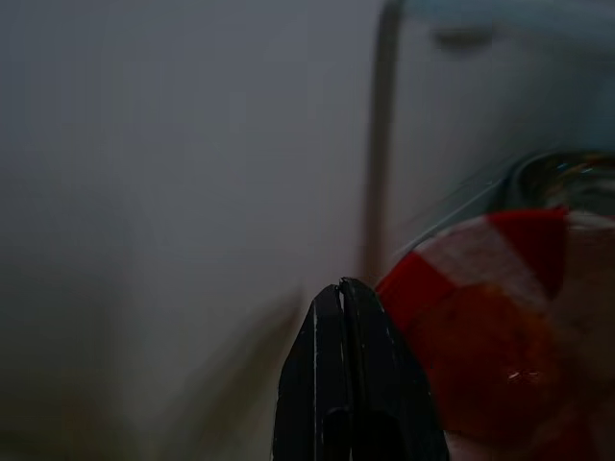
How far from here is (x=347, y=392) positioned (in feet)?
0.230

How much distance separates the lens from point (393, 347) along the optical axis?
0.255 feet

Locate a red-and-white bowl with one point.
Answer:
(480,252)

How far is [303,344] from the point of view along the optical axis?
3.19 inches

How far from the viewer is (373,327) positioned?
0.082 meters

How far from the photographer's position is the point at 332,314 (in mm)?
87

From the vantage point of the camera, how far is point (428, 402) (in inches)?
2.69

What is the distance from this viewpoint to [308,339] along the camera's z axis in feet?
0.268

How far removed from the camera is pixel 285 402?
0.070m
